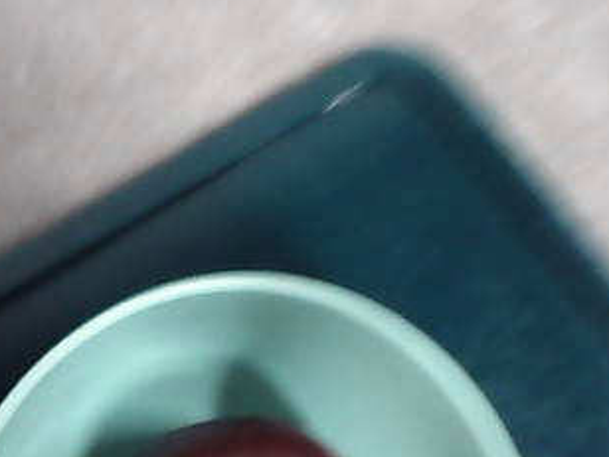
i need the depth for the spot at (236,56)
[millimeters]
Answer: I'd estimate 288 millimeters.
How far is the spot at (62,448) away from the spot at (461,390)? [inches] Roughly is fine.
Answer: Estimated: 4 inches.
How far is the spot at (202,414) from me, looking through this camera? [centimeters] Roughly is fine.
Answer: It's roughly 24 centimeters from the lens.
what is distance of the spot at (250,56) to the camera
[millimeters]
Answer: It's roughly 289 millimeters from the lens.
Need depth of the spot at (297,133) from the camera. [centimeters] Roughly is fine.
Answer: 28 centimeters or so.
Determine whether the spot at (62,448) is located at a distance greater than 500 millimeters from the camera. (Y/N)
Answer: N.
